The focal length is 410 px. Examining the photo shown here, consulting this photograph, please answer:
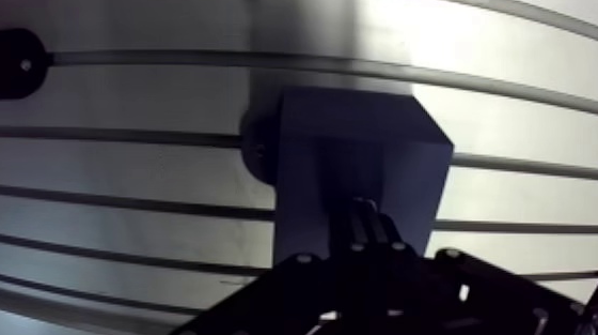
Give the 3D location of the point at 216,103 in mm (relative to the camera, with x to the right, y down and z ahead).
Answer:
(-47, -37, 229)

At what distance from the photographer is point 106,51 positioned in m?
0.220

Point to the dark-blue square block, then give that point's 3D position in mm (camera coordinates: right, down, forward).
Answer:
(353, 128), at (23, -16, 172)

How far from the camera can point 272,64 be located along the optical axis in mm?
224

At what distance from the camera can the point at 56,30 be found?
205 mm

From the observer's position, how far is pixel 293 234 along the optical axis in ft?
0.602

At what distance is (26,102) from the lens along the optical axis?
225 mm

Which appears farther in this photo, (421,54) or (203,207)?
(203,207)

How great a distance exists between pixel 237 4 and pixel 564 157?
0.235 m

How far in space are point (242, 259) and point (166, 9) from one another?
0.173 meters

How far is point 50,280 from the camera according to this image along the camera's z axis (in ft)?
0.976

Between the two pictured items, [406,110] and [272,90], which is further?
[272,90]

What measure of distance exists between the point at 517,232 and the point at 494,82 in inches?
4.65

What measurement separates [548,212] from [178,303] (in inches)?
11.56

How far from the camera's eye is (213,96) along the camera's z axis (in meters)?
0.228

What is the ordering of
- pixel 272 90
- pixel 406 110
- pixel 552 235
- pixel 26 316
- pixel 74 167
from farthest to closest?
pixel 26 316
pixel 552 235
pixel 74 167
pixel 272 90
pixel 406 110

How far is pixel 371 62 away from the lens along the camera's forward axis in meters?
0.222

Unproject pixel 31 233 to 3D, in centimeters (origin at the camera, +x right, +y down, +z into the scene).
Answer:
(-21.4, 5.2, 27.4)
